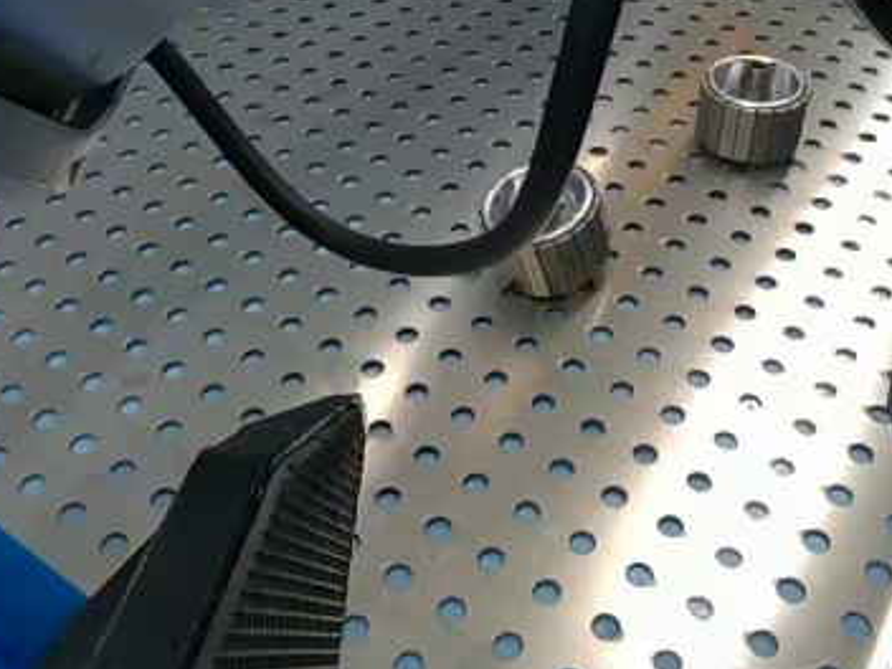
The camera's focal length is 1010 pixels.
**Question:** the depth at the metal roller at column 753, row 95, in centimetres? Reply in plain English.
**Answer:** Relative to the camera, the metal roller at column 753, row 95 sits at a depth of 34.5 centimetres.

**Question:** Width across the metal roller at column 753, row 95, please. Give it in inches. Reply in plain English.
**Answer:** A gripper closing on the metal roller at column 753, row 95 needs an opening of about 1.4 inches.

